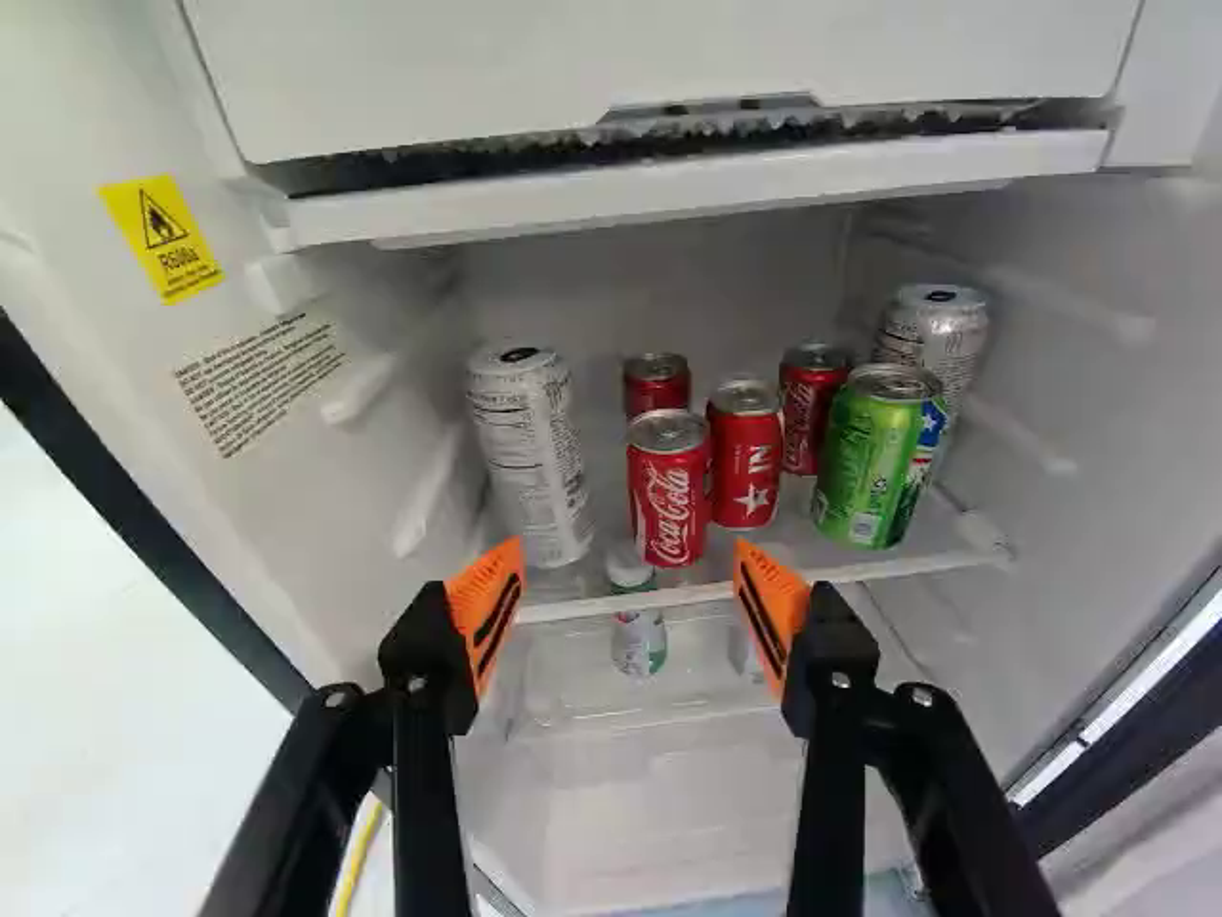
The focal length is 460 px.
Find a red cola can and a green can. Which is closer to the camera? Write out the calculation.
Red cola can: at (655, 377), depth ≈ 36.9 cm
Green can: at (888, 411), depth ≈ 26.7 cm
Comparison: 26.7 < 36.9
Answer: green can
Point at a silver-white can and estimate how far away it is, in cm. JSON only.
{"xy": [520, 386], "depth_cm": 25.8}
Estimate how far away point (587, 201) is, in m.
0.183
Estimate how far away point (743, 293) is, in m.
0.478
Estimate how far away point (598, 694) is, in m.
0.441
